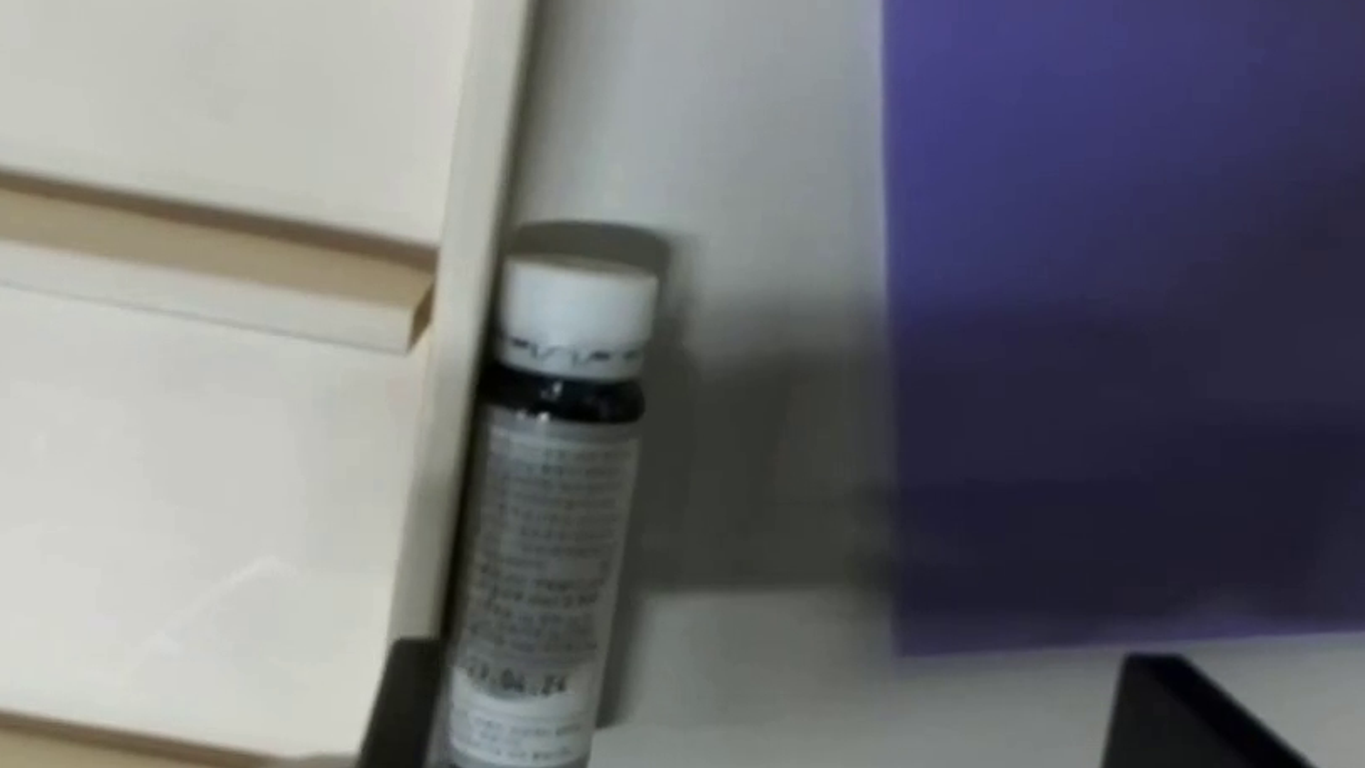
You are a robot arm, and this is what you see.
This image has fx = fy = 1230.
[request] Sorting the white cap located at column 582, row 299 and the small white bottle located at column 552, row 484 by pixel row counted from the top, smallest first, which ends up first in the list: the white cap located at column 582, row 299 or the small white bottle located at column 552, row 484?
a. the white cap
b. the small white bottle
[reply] a
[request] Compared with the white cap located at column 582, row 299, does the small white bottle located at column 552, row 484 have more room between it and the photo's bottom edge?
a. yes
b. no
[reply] b
